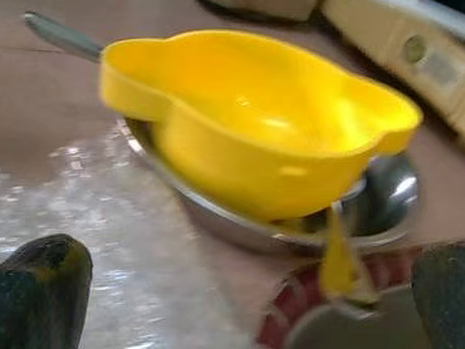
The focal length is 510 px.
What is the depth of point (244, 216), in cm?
20.9
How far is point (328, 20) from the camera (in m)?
0.455
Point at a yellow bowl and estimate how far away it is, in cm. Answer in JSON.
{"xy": [267, 127], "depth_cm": 26.7}
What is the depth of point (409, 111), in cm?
23.6
